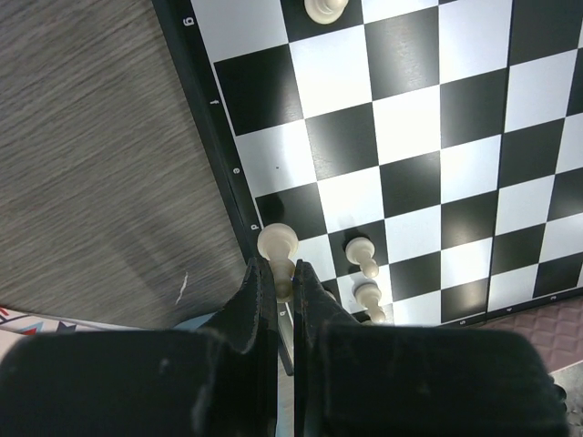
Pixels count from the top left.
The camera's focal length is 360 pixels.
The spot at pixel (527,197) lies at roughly 19.7 centimetres from the camera.
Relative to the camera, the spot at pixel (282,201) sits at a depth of 17.9 centimetres.
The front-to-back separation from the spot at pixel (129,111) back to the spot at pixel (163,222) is 3.0 centimetres.
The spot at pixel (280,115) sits 15.7 centimetres from the camera.
